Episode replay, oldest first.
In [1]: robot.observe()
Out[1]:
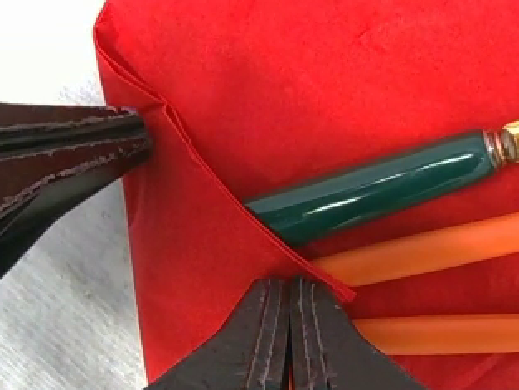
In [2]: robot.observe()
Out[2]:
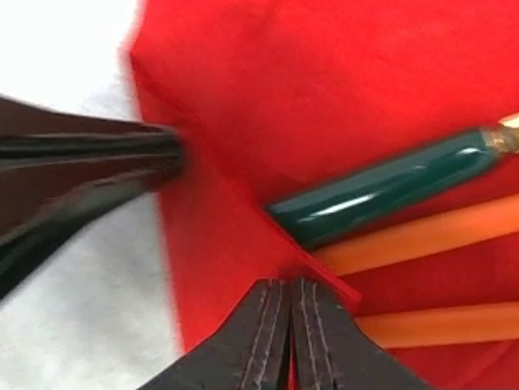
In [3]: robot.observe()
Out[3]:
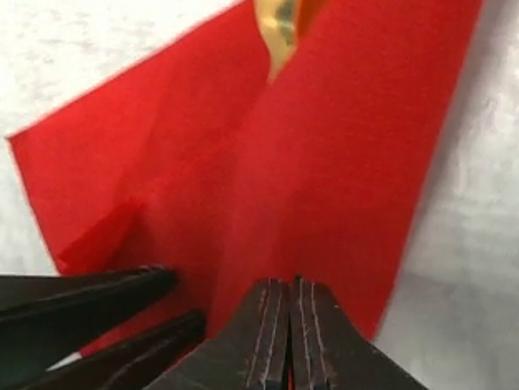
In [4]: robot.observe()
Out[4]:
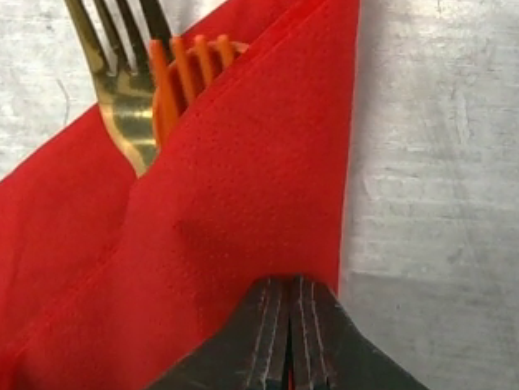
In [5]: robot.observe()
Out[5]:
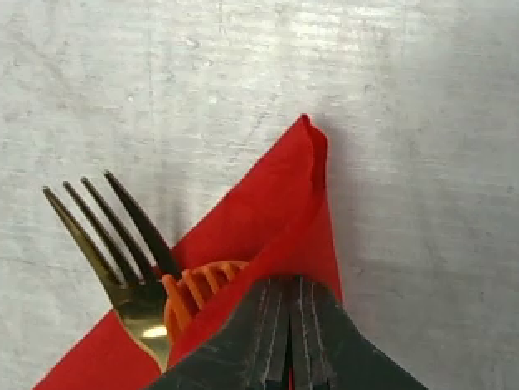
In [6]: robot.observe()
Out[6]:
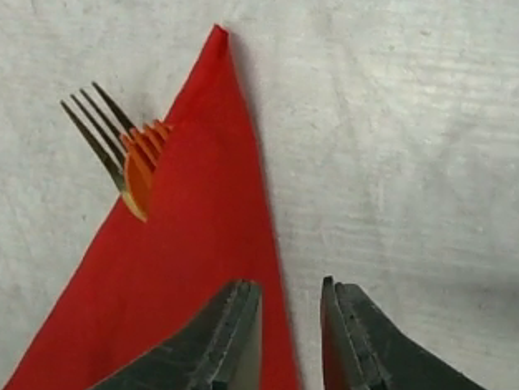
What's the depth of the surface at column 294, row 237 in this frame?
~0.239 m

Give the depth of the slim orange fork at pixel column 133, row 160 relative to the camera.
~0.258 m

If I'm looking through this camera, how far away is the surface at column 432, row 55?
~0.212 m

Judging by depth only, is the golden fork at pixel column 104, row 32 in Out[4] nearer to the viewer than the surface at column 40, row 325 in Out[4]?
Yes

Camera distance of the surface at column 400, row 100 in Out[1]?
~0.139 m

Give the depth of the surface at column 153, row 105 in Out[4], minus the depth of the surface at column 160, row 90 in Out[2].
-0.027 m

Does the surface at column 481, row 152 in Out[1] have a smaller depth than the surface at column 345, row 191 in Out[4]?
Yes

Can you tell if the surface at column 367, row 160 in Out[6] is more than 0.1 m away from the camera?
Yes

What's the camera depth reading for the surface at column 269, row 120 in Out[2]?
~0.166 m

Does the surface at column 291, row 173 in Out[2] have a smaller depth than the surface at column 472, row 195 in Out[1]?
No

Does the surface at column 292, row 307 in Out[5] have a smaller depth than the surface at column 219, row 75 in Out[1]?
Yes

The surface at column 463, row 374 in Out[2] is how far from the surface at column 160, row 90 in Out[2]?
~0.108 m

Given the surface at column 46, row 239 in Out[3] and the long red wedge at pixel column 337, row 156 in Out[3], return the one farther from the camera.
The surface at column 46, row 239 in Out[3]

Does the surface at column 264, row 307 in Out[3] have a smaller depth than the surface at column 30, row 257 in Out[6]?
Yes

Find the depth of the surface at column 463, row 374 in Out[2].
~0.153 m

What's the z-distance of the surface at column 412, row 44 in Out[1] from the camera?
~0.136 m

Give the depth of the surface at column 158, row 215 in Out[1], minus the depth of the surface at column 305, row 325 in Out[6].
-0.074 m

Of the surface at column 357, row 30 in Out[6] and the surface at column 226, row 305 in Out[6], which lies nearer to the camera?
The surface at column 226, row 305 in Out[6]

